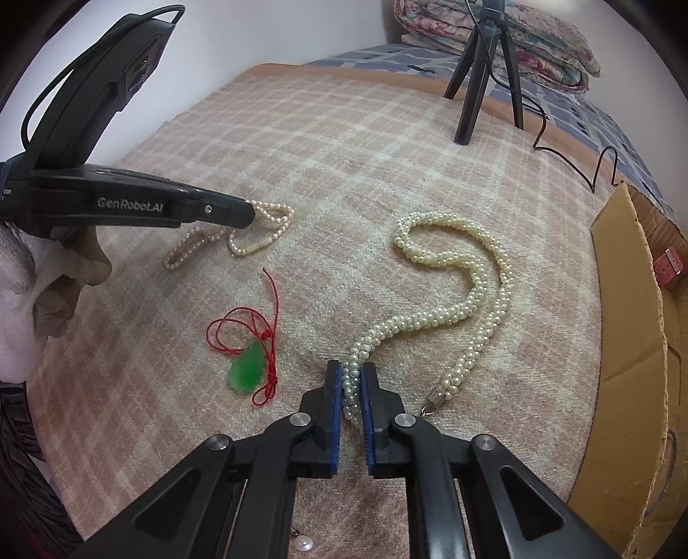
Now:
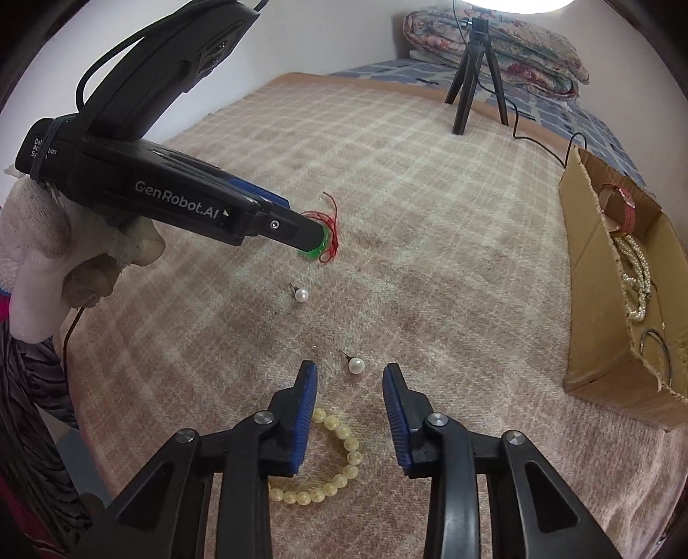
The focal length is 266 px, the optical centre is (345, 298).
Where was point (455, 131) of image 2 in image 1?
[459, 140]
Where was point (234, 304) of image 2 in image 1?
[165, 440]
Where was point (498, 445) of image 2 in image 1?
on the gripper
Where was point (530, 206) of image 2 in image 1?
[561, 272]
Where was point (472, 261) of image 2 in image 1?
[473, 398]
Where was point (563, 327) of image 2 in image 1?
[571, 468]
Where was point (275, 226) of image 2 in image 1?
moved
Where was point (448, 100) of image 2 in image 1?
[449, 94]
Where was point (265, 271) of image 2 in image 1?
[191, 402]
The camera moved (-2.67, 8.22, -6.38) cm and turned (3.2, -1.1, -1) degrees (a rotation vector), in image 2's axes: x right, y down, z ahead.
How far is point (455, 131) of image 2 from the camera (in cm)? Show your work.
Match in image 1: (459, 140)
Lens distortion: too large to triangulate
Depth ≈ 28.3 cm
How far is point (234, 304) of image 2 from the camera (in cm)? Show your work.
Match in image 1: (165, 440)
Lens distortion: too large to triangulate
Depth ≈ 17.1 cm
